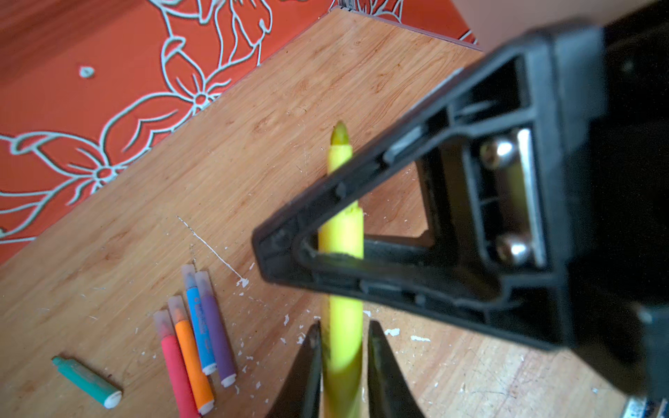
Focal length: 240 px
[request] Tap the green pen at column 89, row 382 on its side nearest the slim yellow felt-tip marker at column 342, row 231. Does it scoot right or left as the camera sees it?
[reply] left
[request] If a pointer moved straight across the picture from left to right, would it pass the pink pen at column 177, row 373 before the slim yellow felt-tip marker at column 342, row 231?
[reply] yes
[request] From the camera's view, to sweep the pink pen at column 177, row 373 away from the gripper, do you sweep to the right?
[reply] no
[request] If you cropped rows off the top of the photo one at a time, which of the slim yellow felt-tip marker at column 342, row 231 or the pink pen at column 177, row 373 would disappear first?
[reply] the slim yellow felt-tip marker
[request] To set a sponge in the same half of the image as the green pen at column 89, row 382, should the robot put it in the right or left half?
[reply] left
